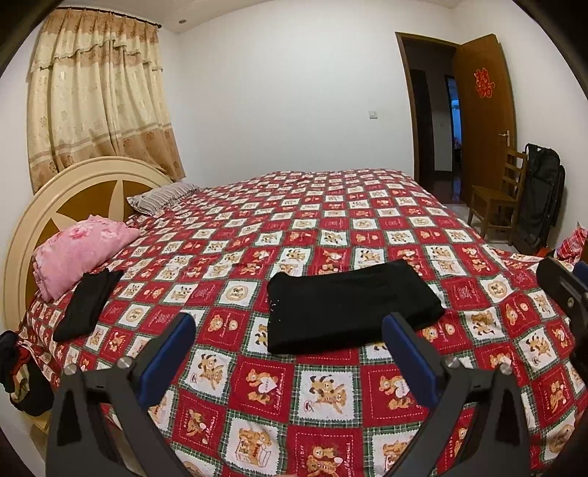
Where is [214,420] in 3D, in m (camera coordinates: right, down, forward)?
(-0.104, 0.241, 0.239)

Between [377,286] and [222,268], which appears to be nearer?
[377,286]

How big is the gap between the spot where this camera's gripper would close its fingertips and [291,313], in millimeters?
246

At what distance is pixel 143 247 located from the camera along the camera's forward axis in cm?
84.4

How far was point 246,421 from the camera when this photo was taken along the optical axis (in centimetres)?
23.6

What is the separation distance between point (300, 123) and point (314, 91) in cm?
39.4

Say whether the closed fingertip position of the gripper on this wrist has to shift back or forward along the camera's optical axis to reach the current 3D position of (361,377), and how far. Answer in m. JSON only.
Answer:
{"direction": "forward", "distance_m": 0.141}

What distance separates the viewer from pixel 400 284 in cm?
37.1

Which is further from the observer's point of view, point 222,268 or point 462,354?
point 222,268

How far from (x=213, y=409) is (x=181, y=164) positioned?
232.4 cm

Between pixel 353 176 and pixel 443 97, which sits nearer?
pixel 353 176

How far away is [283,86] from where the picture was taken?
1862 mm

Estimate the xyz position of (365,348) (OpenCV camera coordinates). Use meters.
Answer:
(0.122, 0.153, 0.313)

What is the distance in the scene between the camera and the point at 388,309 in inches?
13.11

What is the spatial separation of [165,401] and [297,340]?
0.797 feet

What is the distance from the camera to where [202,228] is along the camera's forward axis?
2.877 feet

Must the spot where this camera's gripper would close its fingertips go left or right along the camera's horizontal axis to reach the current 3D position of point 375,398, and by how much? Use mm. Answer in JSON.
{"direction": "right", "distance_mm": 117}

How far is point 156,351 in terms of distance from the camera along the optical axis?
7.6 cm

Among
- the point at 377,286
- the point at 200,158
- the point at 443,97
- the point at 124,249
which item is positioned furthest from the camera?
the point at 443,97

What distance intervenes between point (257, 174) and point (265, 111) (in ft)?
2.28

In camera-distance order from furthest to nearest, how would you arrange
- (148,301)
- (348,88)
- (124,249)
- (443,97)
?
1. (443,97)
2. (348,88)
3. (124,249)
4. (148,301)

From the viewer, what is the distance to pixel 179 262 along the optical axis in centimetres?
67.1

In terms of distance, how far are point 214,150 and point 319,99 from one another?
1.24 metres

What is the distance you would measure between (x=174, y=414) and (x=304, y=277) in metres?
0.35

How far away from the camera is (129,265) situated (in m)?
0.72

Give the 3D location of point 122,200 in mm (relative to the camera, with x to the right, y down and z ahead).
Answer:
(-1235, -371, 1330)

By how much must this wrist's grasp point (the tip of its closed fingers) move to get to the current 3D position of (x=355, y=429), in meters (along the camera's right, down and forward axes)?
(0.085, 0.187, 0.075)
